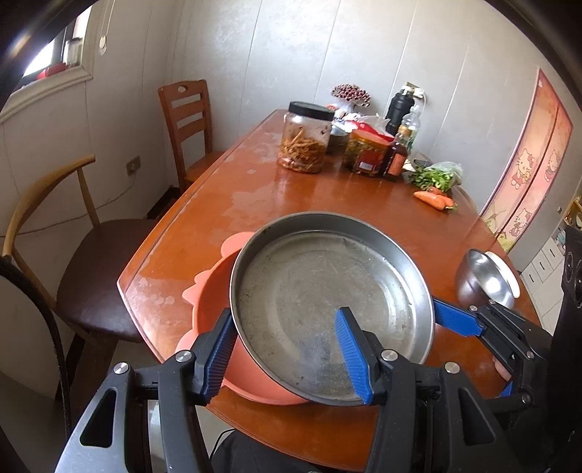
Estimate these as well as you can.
The orange wooden table near <254, 190> or the spot at <255, 332>, which one's closer? (Use 'N/A' if it's out of view.)
=> The spot at <255, 332>.
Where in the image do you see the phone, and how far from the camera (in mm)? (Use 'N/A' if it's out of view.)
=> N/A
